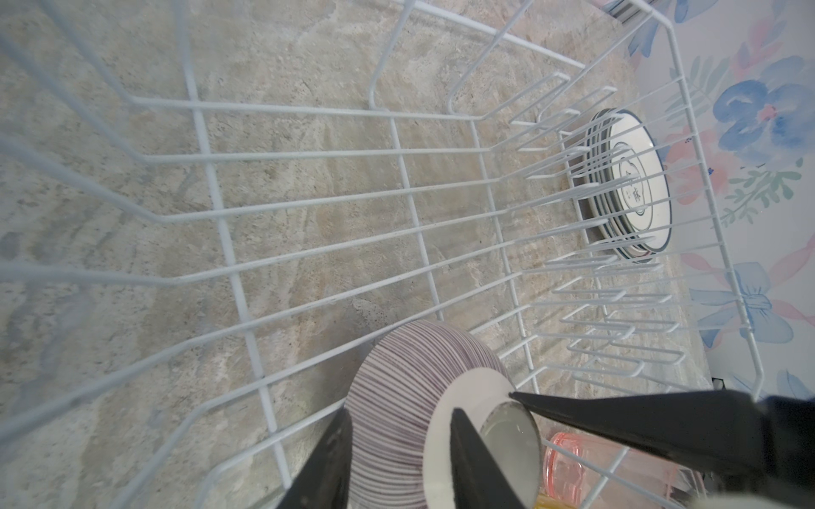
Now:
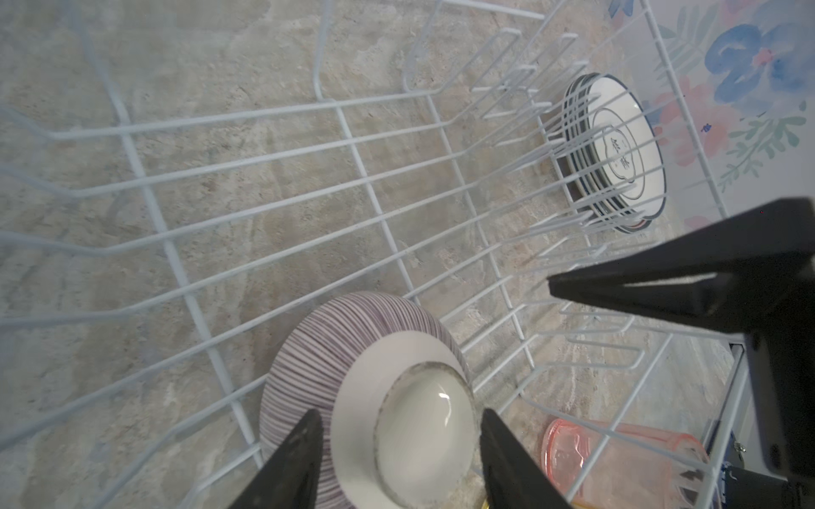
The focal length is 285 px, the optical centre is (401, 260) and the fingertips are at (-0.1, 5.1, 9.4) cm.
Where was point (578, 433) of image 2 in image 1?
[577, 445]
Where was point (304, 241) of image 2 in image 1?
[351, 239]
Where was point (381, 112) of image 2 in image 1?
[428, 127]
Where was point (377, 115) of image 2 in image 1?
[423, 129]
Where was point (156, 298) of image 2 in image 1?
[212, 271]
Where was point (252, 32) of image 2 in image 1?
[318, 31]
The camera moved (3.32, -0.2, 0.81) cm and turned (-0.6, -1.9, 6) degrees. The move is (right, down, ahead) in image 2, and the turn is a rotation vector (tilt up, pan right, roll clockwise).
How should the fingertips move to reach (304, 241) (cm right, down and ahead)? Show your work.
Match in image 1: (351, 239)
Lens distortion: small
Corrected for the turn = (351, 239) rotated by (0.6, 1.9, -6) degrees = (359, 241)
Shift in x = 359 - 304 = 55 px
Pixels from centre = 359 - 401 = -42 px
Depth = (focal length * move right - pixels from centre * move ahead) / shift = (285 * 3.32 - (-42) * 0.81) / 55 = (946.2 - (-34.02)) / 55 = 980.22 / 55 = 17.8 cm
Right of the camera = (x - centre x) * depth / focal length = (304 - 401) * 17.8 / 285 = -6.1 cm
Down from the camera = (y - centre y) * depth / focal length = (241 - 260) * 17.8 / 285 = -1.2 cm
Offset = (right, down, depth) - fingertips = (-6.1, -1.2, 17.8) - (-0.1, 5.1, 9.4) = (-6.0, -6.3, 8.4) cm
Would closing now pinch that exact spot? no
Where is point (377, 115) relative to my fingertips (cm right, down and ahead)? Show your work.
Match in image 1: (423, 129)
Lens distortion: small
Corrected for the turn = (423, 129) rotated by (0.6, 1.9, -6) degrees = (419, 123)
Shift in x = 419 - 377 = 42 px
Pixels from centre = 419 - 401 = 18 px
Depth = (focal length * move right - pixels from centre * move ahead) / shift = (285 * 3.32 - 18 * 0.81) / 42 = (946.2 - 14.58) / 42 = 931.62 / 42 = 22.2 cm
Right of the camera ≈ -1.9 cm
Down from the camera ≈ -10.6 cm
Offset = (right, down, depth) - fingertips = (-1.9, -10.6, 22.2) - (-0.1, 5.1, 9.4) = (-1.8, -15.7, 12.8) cm
Would closing now pinch that exact spot? no
